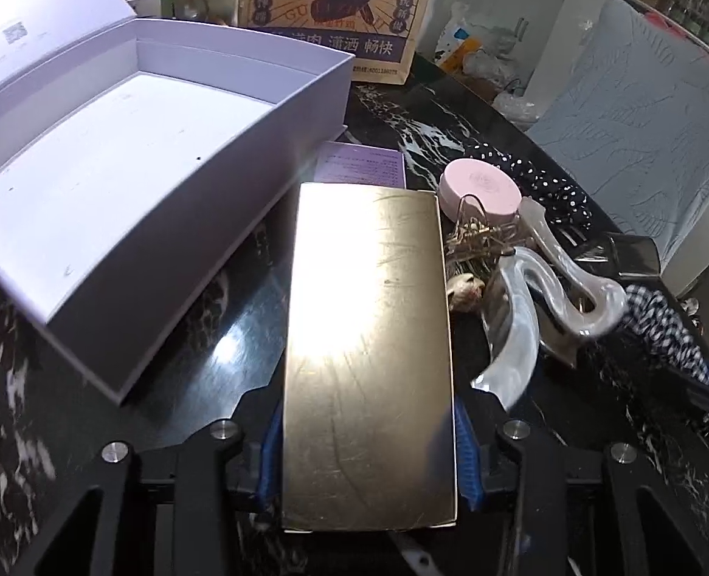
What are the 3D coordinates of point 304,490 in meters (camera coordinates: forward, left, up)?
(0.080, 0.012, -0.049)

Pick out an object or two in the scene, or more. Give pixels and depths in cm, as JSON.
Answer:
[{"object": "flat gold box", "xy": [367, 354], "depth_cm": 9.2}, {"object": "small purple card box", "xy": [362, 163], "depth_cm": 20.2}, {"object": "pink round case", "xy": [480, 187], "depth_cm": 20.0}, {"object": "open lilac storage box", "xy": [112, 191], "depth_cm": 17.9}]

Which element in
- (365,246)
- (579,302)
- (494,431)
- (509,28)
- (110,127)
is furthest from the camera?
(509,28)

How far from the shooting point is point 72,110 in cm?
21.7

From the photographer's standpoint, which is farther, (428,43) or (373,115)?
(428,43)

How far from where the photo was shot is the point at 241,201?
159 mm

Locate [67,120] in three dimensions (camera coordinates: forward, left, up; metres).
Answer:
(0.210, 0.232, 0.128)

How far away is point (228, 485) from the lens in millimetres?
68

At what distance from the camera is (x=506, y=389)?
4.64 inches

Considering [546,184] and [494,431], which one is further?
[546,184]

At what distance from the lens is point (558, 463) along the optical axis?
0.212 ft

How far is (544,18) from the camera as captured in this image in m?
1.447

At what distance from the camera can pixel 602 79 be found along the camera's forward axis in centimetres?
55.6

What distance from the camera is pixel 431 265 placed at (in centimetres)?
10.4

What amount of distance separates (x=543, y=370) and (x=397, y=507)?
116 millimetres

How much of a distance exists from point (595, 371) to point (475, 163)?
0.142m

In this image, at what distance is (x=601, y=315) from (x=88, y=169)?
291 mm

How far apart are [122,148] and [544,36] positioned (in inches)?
85.73
